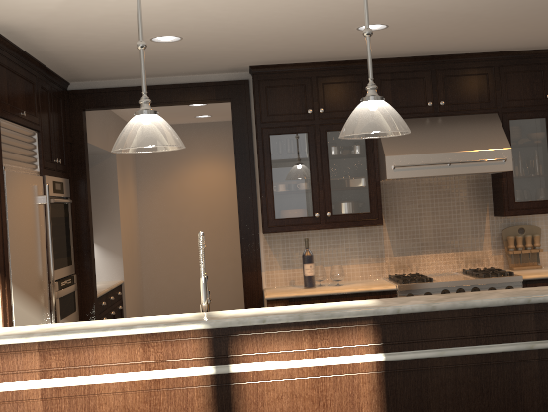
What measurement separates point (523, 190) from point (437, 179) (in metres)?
0.67

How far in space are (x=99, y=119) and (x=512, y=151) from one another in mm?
3649

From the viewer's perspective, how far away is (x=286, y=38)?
5.52 m

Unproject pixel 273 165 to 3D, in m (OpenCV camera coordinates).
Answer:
(0.00, -0.30, 6.53)

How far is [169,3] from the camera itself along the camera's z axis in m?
4.42

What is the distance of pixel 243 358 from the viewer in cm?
351

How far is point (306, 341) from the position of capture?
3524 mm

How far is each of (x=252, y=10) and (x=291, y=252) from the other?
257cm

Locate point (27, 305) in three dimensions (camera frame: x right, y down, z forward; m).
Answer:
(-1.44, 0.58, 5.16)

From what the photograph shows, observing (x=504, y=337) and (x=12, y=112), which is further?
(x=12, y=112)

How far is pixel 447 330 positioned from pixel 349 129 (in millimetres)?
933

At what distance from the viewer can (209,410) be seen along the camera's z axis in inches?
138

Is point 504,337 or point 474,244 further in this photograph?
point 474,244

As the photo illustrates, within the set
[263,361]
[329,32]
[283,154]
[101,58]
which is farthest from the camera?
[283,154]

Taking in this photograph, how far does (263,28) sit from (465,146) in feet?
6.40

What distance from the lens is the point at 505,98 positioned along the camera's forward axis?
6.58 meters

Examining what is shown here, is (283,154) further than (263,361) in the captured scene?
Yes

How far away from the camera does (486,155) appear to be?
6277 mm

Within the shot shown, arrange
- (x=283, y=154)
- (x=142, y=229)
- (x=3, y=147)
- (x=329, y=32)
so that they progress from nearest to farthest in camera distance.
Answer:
(x=3, y=147) → (x=329, y=32) → (x=283, y=154) → (x=142, y=229)

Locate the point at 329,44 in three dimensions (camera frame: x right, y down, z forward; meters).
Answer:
(0.37, -1.08, 5.82)

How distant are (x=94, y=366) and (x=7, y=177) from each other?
1.80m

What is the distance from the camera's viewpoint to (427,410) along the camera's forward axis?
354cm

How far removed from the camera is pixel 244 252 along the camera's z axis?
6811 mm
